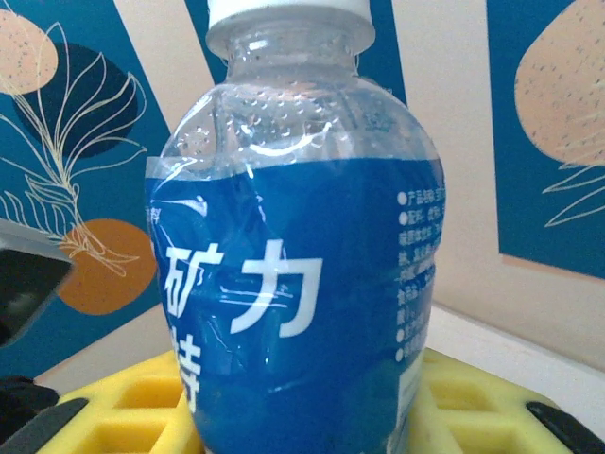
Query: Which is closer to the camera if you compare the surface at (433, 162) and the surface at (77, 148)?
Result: the surface at (433, 162)
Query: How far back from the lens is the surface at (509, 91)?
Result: 16.7 in
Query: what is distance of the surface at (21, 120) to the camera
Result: 19.6 in
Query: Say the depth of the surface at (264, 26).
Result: 2.6 in
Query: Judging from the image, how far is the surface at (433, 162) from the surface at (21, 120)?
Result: 23.9 in
